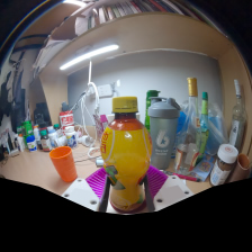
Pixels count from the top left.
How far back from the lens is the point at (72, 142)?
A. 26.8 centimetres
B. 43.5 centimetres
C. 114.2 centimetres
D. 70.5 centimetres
B.
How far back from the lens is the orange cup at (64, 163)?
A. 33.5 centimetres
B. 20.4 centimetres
B.
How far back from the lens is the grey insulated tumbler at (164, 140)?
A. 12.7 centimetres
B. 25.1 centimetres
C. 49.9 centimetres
B.
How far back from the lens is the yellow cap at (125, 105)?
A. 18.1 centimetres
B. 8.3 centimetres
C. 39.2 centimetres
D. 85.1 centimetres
B.
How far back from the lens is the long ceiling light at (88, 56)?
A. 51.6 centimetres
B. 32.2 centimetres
B.
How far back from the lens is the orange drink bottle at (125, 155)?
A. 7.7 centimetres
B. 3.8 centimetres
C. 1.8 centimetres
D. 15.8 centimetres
A.
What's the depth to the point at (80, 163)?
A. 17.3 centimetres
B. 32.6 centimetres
B.
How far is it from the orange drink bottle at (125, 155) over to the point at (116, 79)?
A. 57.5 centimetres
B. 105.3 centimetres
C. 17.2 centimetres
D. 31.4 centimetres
A.
